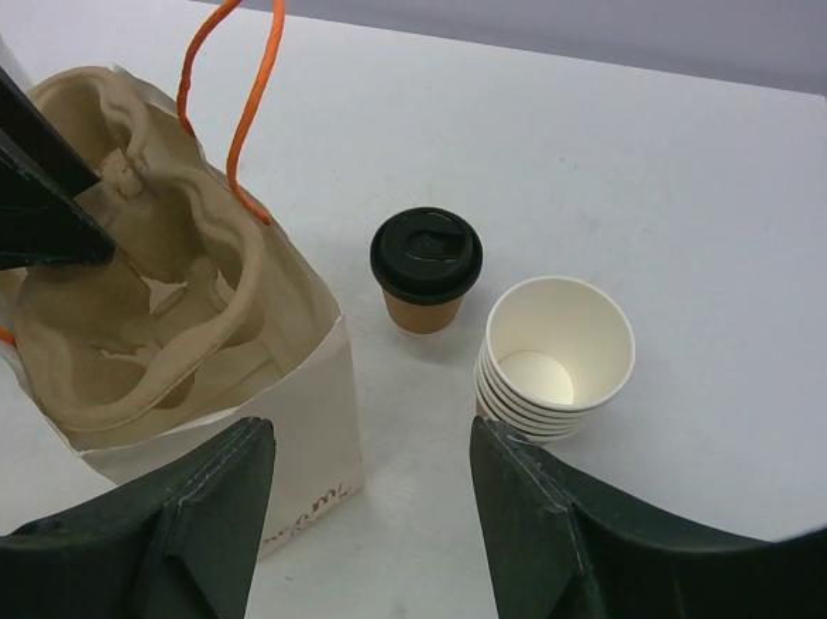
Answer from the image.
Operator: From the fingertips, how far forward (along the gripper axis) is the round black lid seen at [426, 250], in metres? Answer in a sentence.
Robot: Moving straight along its axis, the tool tip reaches the level of the round black lid seen at [426, 250] after 0.243 m.
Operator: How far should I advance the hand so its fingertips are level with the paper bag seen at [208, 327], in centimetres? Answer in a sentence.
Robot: Along where the gripper points, the separation between its tips and the paper bag seen at [208, 327] is 4.5 cm.
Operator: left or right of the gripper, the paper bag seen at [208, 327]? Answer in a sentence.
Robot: The lateral correction needed for the paper bag seen at [208, 327] is to the left.
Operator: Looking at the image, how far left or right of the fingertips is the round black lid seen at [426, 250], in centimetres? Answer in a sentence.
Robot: The side offset from the fingertips to the round black lid seen at [426, 250] works out to 4.4 cm right.
